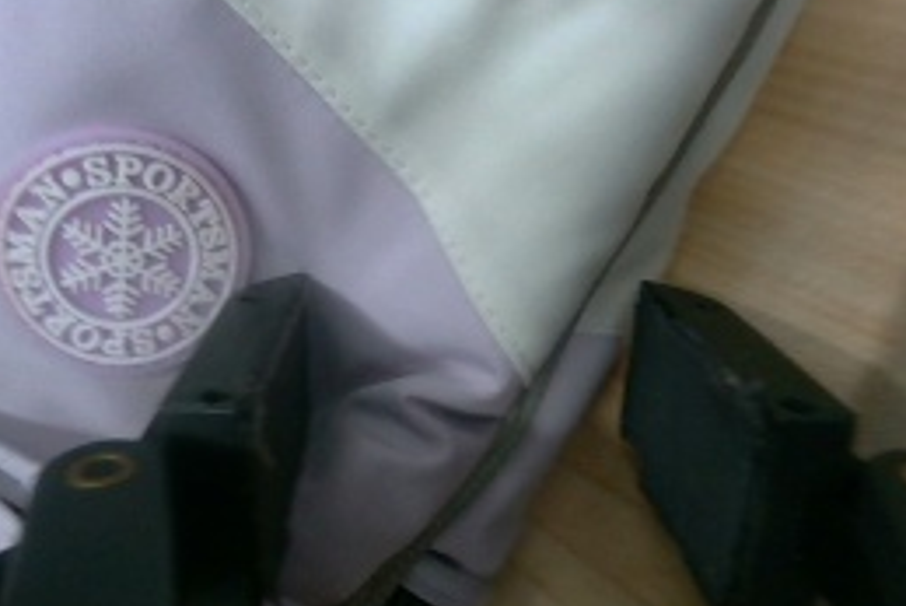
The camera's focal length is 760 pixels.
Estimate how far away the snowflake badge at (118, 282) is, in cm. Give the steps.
Actual size: about 3.1 cm
Opposite edges: (118, 141), (118, 362)
Size in the image = 362 - 141 = 221 px
Distance from the camera = focal length * actual size / size in the image = 760 * 3.1 / 221 = 10.7 cm
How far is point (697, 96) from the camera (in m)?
0.09
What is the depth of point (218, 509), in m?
0.07
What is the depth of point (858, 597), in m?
0.07
